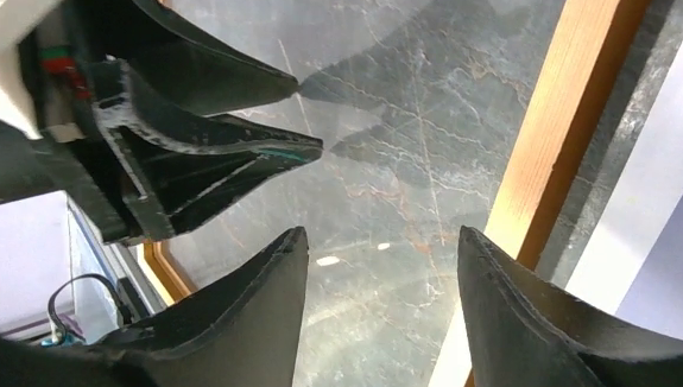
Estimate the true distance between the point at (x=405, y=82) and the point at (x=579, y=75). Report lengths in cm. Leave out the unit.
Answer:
8.8
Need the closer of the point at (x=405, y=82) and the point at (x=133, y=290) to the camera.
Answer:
point at (x=405, y=82)
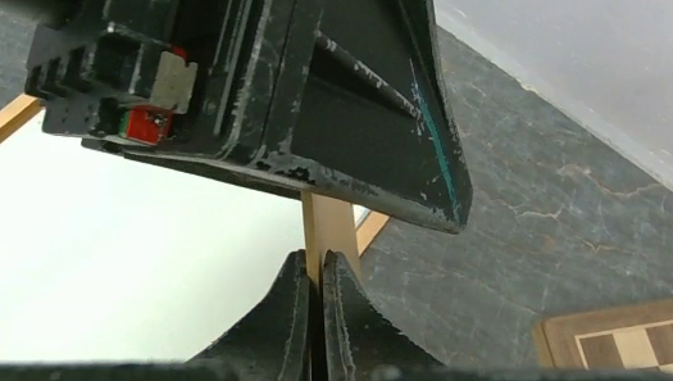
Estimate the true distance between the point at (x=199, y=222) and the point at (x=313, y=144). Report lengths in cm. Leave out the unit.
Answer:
39.3
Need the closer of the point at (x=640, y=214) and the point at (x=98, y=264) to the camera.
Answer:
point at (x=98, y=264)
